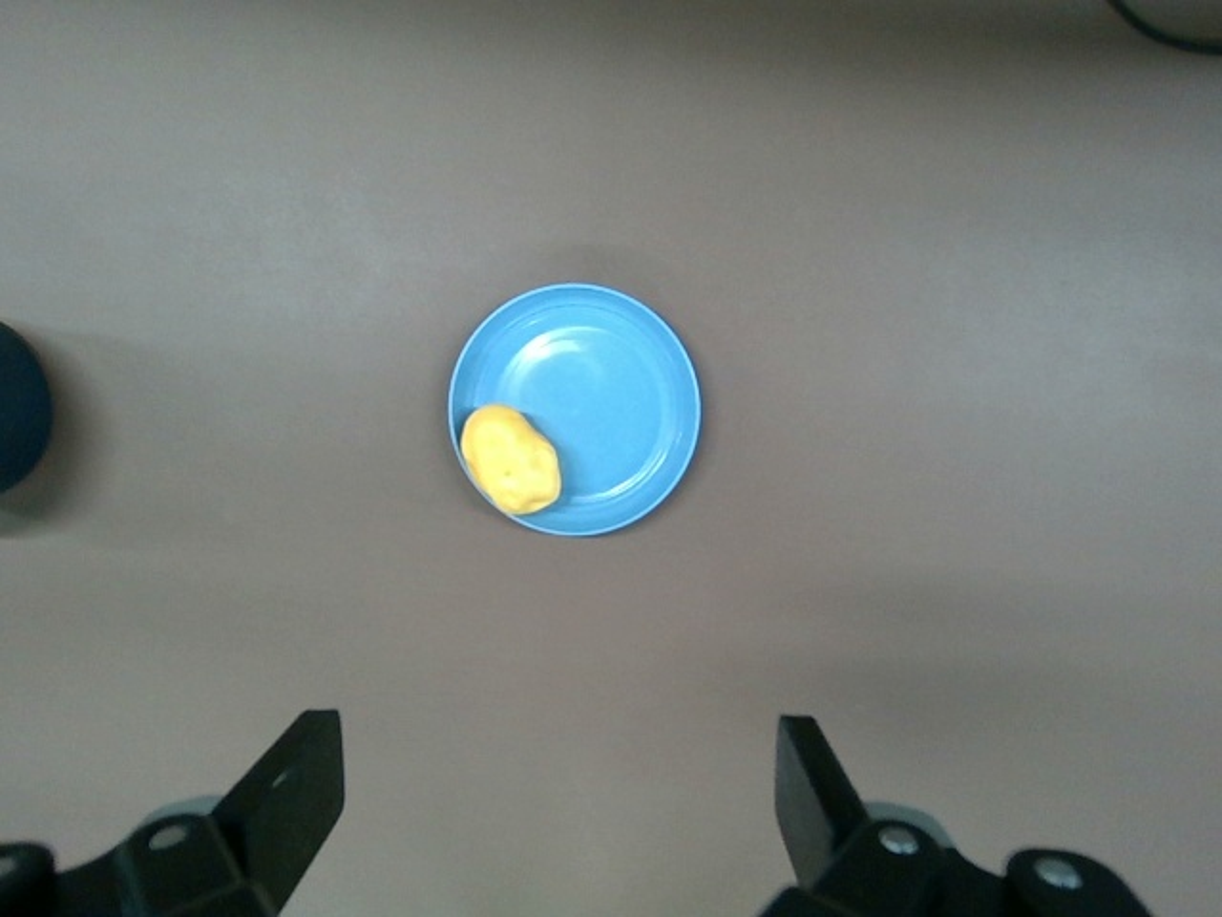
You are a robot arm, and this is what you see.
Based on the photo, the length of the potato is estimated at 9.2 cm.
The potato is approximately 6.3 cm in width.
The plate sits 59.9 cm from the camera.
